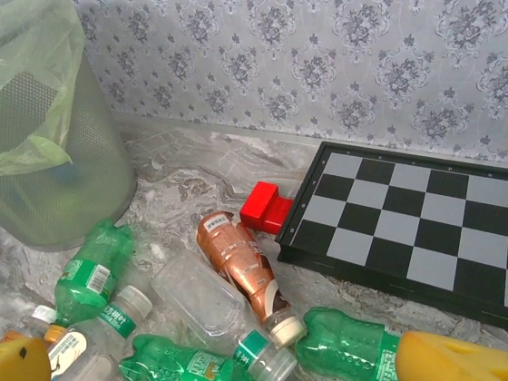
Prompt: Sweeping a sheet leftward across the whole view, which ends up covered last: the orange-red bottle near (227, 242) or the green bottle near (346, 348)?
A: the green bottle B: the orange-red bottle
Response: B: the orange-red bottle

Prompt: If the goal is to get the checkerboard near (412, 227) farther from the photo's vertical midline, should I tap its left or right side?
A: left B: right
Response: A: left

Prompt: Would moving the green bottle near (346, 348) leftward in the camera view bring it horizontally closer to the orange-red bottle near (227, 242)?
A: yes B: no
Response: A: yes

